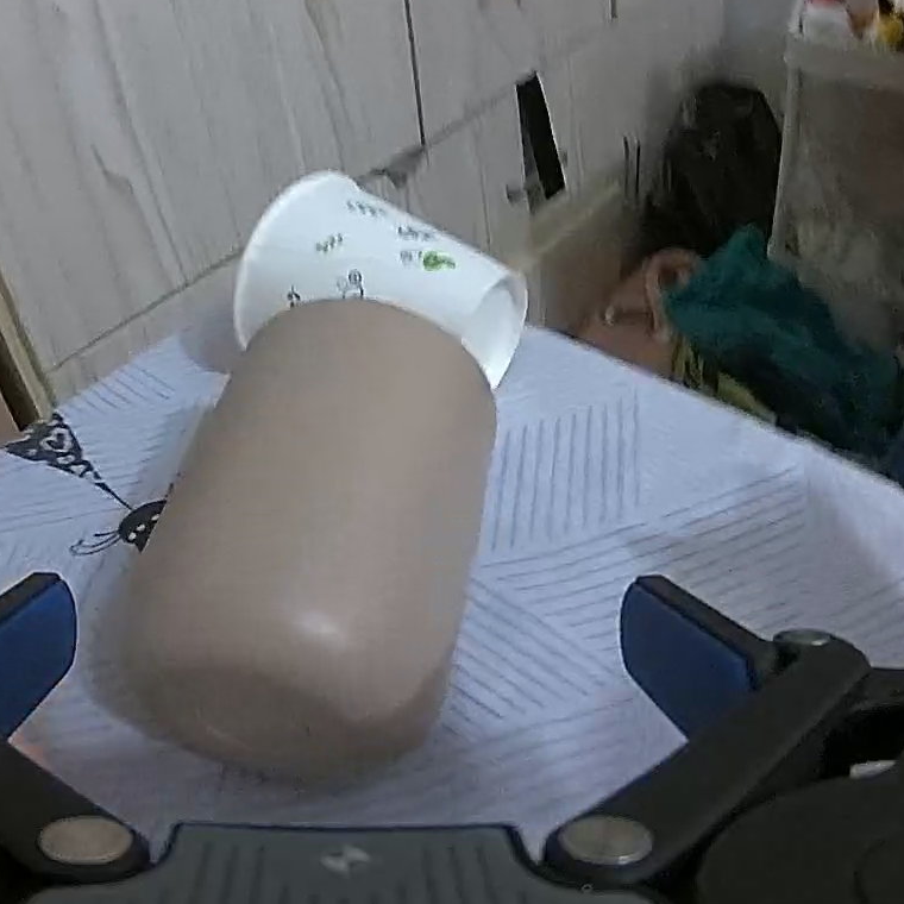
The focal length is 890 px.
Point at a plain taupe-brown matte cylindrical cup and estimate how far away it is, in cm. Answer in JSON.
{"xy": [318, 547], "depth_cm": 17.9}
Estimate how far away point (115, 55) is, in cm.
51.5
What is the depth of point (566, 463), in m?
0.281
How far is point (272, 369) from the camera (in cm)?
21.9
